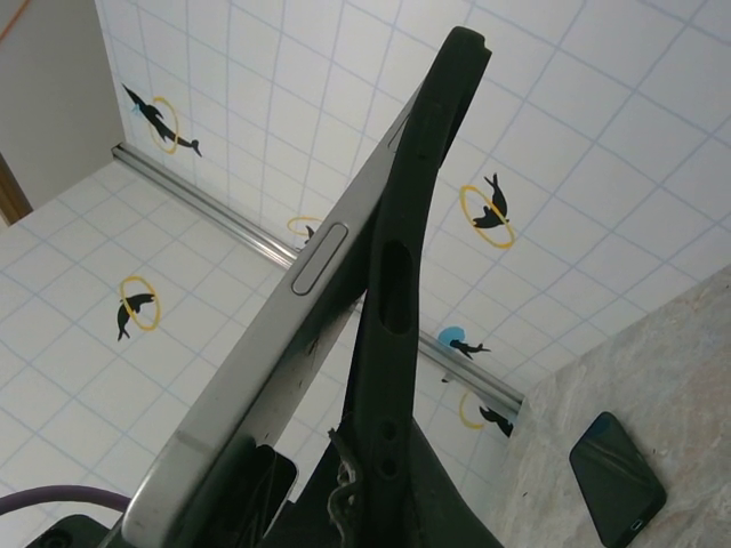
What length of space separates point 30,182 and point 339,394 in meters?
1.984

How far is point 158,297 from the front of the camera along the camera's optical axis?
2.604 ft

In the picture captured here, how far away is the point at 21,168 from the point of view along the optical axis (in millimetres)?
1902

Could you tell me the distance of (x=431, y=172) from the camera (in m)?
0.102

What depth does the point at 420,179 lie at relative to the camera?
0.331 ft

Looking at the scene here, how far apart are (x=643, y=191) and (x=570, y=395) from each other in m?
0.300

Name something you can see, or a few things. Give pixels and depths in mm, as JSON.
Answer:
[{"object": "grey phone", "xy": [273, 344], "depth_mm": 88}]

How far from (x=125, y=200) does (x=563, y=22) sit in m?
0.818

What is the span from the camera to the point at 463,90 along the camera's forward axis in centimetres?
11.8

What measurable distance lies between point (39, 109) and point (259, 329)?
2.273 meters

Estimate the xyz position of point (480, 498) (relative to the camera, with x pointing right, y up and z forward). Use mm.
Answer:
(185, -374, 742)

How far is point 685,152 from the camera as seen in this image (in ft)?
1.423

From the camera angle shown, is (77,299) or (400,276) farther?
(77,299)

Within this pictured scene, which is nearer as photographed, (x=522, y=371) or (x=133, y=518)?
(x=133, y=518)

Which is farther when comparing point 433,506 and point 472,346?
point 472,346

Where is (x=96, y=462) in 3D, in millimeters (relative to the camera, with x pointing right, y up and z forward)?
(-395, -272, 639)

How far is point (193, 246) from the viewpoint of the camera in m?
0.866

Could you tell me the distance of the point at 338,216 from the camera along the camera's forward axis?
105 millimetres
